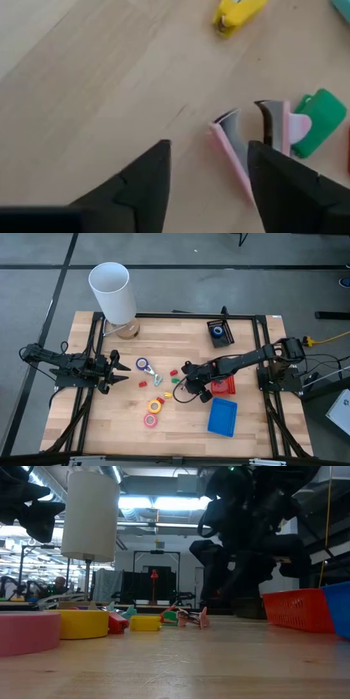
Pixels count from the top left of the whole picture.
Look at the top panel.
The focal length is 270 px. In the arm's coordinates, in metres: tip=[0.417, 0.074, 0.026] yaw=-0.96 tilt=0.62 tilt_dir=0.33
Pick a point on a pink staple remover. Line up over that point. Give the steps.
Pink staple remover: at (233, 138)
Spot straight below the gripper: (192, 156)
Gap right in the image ≈ 0.022 m
Gap up in the image ≈ 0.010 m
Image right, in the arm's axes = (cos(yaw), sin(yaw)) = (cos(-0.96), sin(-0.96)) = (0.574, -0.819)
Image up, in the arm's axes = (-sin(yaw), cos(yaw)) = (0.819, 0.574)
Move = gap right · image right + gap up · image up = 0.022 · (0.574, -0.819) + 0.010 · (0.819, 0.574) = (0.021, -0.012) m
Goal = tip + move = (0.417, 0.074) + (0.021, -0.012) = (0.438, 0.062) m
Distance to move = √(0.021² + (-0.012)²) = 0.024 m
Lined up before moving (within 0.02 m)? 0.024 ≥ 0.02, so no
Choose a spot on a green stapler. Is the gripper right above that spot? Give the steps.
Green stapler: at (318, 120)
Spot straight below the gripper: (192, 156)
Gap right in the image ≈ 0.065 m
Gap up in the image ≈ 0.019 m
Image right, in the arm's axes = (cos(yaw), sin(yaw)) = (cos(-0.96), sin(-0.96)) = (0.574, -0.819)
Image up, in the arm's axes = (-sin(yaw), cos(yaw)) = (0.819, 0.574)
Move = gap right · image right + gap up · image up = 0.065 · (0.574, -0.819) + 0.019 · (0.819, 0.574) = (0.053, -0.042) m
Goal = tip + move = (0.417, 0.074) + (0.053, -0.042) = (0.470, 0.032) m
Distance to move = √(0.053² + (-0.042)²) = 0.068 m
Lined up (within 0.02 m)? 0.068 ≥ 0.02, so no
